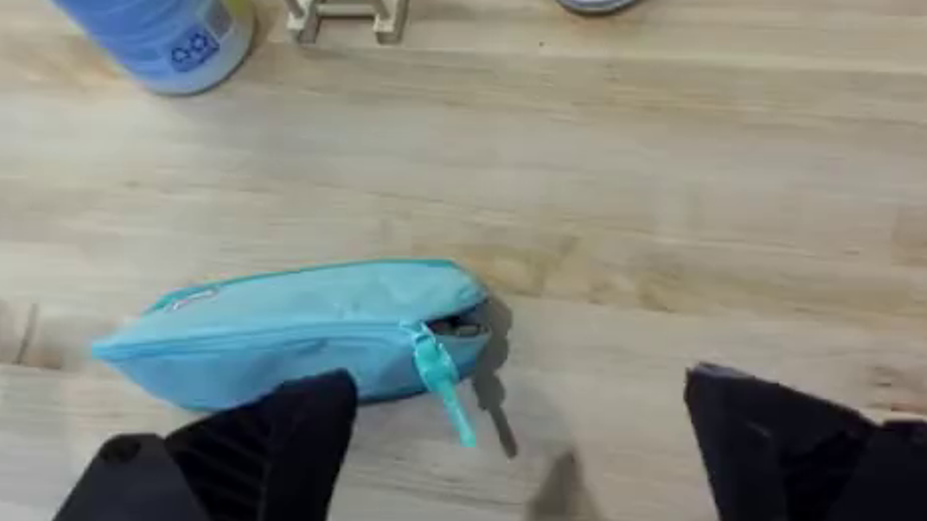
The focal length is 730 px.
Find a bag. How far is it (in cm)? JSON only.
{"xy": [298, 334], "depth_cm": 38.7}
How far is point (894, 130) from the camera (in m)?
0.469
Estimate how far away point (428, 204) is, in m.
0.504
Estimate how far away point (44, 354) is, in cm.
51.6
